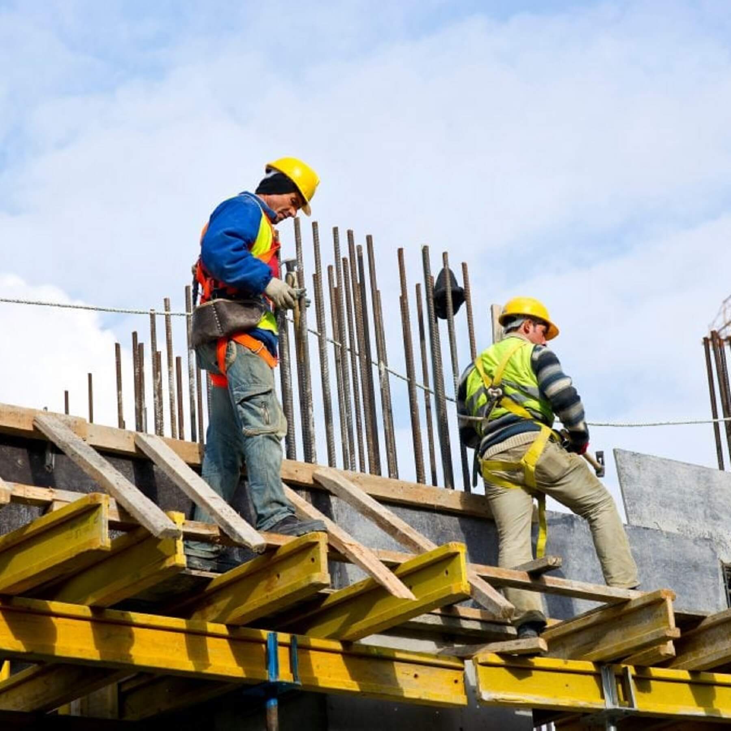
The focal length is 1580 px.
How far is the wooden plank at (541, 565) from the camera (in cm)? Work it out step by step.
Opposite edges: (515, 569), (562, 560)
Actual size ≈ 25.4 cm
Apparent size = √((562 - 515)² + (569 - 560)²) = 48 px
Depth = focal length × actual size / apparent size = 1580 × 25.4 / 48 = 836.1 cm
